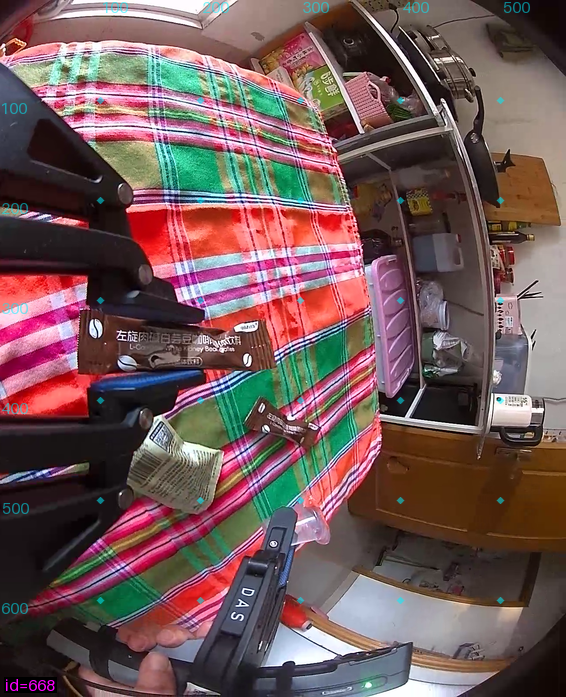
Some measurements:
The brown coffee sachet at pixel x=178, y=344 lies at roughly 107 millimetres from the camera.
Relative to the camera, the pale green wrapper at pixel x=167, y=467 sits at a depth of 144 millimetres.
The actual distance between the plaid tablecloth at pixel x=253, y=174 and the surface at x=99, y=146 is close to 133 millimetres.
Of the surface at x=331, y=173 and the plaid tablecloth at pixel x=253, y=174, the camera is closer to the plaid tablecloth at pixel x=253, y=174.
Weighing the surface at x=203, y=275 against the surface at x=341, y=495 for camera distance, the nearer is the surface at x=203, y=275.
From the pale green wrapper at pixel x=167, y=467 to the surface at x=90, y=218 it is 140 millimetres.
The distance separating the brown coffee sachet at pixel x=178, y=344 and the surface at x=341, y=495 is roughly 333 millimetres.
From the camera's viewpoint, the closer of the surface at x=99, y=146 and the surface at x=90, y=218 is the surface at x=90, y=218.
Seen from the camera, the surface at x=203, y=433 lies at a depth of 179 millimetres.
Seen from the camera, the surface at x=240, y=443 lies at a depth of 202 millimetres.
